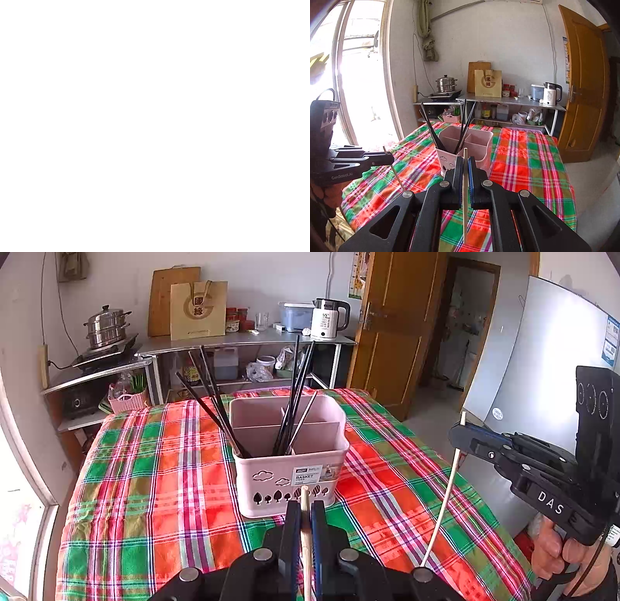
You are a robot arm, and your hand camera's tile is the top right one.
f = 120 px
**Question:** The spot at [420, 168] is how far from the camera?
**Answer:** Depth: 1.3 feet.

**Question:** The spot at [461, 79] is how far from the camera?
**Answer:** Depth: 5.3 feet.

**Question:** The spot at [499, 87] is how far from the camera?
**Answer:** Depth: 4.1 feet.

**Question:** The spot at [369, 84] is how far from the camera?
**Answer:** Depth: 5.8 feet.

**Question:** The spot at [491, 38] is how far from the camera?
**Answer:** Depth: 4.0 feet.

